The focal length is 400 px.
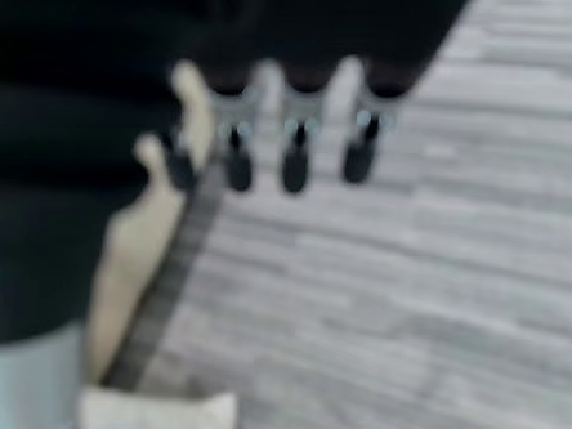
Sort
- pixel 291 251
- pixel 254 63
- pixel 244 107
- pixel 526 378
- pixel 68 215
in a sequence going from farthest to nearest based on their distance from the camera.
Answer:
pixel 291 251, pixel 526 378, pixel 244 107, pixel 254 63, pixel 68 215

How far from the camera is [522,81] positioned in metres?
0.82

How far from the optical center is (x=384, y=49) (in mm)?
82

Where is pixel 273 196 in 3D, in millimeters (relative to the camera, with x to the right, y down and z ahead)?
(-25, -35, 811)

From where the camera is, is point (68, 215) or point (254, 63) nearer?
point (68, 215)

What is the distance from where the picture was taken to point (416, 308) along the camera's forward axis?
63.3 centimetres

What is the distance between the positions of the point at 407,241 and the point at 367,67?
25.26 inches

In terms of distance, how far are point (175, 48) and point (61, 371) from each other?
0.295 ft

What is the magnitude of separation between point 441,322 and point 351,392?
17.4cm

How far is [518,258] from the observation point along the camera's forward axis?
0.64 metres

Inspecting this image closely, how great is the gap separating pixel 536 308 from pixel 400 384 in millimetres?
227

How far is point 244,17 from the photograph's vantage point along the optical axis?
0.236ft

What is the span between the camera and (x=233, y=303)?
70.6cm

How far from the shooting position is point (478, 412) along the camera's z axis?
0.54m

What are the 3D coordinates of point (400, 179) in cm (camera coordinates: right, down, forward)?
(21.1, -6.3, 76.9)

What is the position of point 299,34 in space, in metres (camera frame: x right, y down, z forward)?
(0.002, -0.033, 0.079)

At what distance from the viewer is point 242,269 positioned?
2.421ft

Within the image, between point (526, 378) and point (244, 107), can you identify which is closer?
point (244, 107)

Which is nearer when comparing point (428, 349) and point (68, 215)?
point (68, 215)

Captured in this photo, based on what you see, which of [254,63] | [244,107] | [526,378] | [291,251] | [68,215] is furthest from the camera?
[291,251]

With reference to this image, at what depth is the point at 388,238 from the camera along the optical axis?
2.325ft

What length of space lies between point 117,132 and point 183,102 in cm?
1.4

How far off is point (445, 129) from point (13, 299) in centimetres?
83.4
